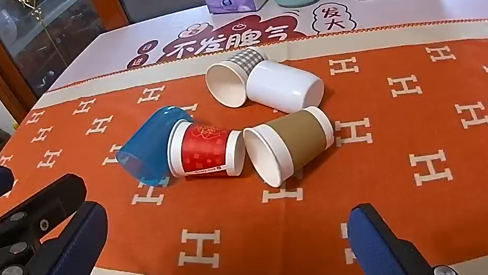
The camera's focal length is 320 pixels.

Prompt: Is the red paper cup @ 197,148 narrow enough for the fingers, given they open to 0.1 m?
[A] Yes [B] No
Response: [A] Yes

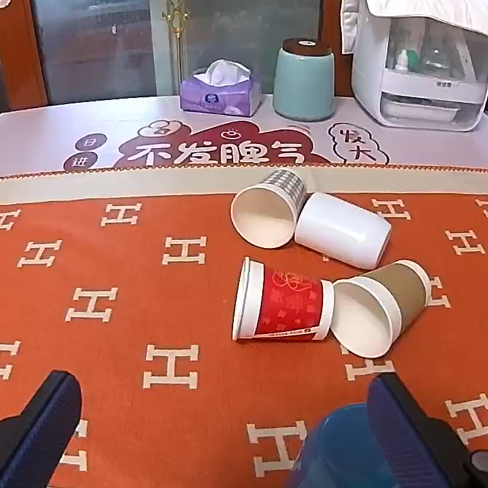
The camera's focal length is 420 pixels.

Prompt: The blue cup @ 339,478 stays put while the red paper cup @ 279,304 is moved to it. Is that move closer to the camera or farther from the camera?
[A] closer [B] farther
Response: [A] closer

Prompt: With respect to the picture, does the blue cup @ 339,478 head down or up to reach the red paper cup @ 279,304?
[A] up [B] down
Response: [A] up

